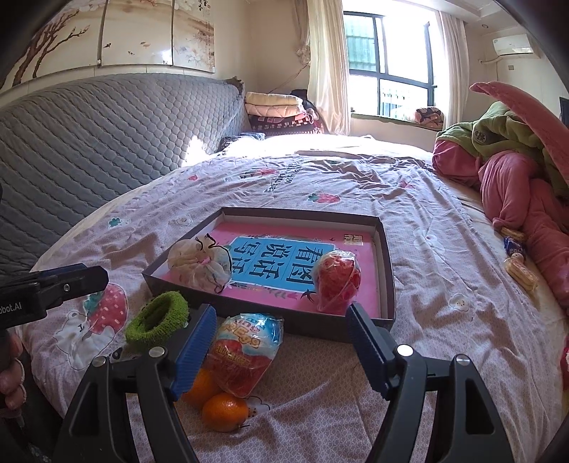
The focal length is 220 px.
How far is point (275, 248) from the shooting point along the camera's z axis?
13.15 inches

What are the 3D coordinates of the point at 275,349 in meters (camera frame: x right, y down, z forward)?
(-0.006, 0.080, 0.162)

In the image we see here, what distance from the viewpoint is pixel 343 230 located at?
0.367 m

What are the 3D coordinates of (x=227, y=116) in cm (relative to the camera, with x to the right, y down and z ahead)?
(-40.4, -97.5, 135.4)

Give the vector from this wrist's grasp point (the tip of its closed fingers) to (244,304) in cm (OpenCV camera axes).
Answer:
(-3.8, 1.7, 7.4)

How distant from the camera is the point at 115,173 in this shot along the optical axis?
625mm

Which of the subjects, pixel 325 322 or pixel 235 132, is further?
pixel 235 132

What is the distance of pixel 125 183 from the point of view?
0.677 metres

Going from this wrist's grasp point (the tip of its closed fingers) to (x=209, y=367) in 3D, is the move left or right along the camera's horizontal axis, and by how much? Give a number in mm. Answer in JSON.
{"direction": "left", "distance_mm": 59}

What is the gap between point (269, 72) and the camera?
6.939ft

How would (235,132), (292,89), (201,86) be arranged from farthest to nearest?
(292,89), (235,132), (201,86)

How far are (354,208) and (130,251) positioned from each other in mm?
472

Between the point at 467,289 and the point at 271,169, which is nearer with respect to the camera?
the point at 467,289

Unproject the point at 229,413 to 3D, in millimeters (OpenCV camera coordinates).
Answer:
(-39, 121, 125)

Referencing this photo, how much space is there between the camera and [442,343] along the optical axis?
6.75 inches

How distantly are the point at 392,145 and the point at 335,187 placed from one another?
104.9cm

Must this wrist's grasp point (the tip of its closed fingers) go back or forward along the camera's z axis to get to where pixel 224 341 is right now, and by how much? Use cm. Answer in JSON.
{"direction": "forward", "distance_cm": 2.3}

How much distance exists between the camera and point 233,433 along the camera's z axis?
0.123 meters

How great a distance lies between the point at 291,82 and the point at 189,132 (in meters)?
1.940

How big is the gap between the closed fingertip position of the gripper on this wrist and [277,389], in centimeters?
9.0

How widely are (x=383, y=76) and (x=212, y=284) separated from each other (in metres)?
3.774

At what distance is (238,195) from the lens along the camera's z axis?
21.08 inches

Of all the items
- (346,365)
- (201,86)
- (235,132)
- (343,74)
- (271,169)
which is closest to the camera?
(346,365)

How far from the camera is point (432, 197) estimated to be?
482 mm

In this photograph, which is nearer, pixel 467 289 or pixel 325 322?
pixel 325 322

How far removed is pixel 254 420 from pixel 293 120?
2.034m

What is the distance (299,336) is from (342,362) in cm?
5.1
